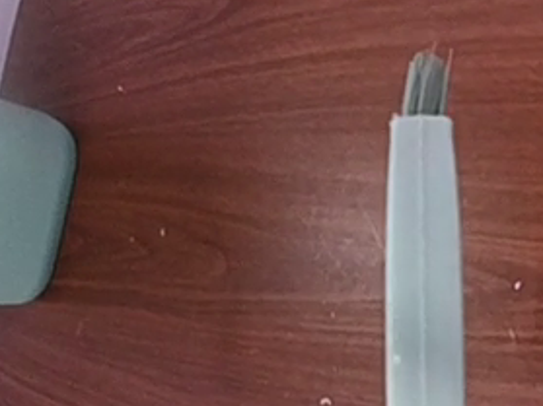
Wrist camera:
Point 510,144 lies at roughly 33.0 centimeters from the camera.
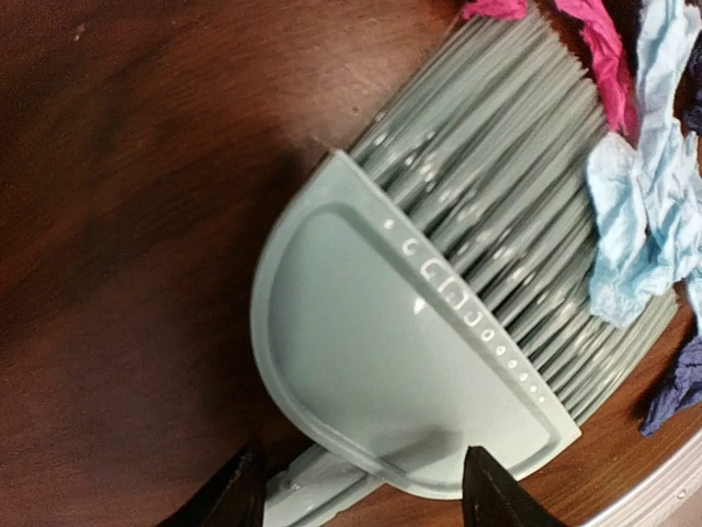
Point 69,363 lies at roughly 7.5 centimeters from the camera.
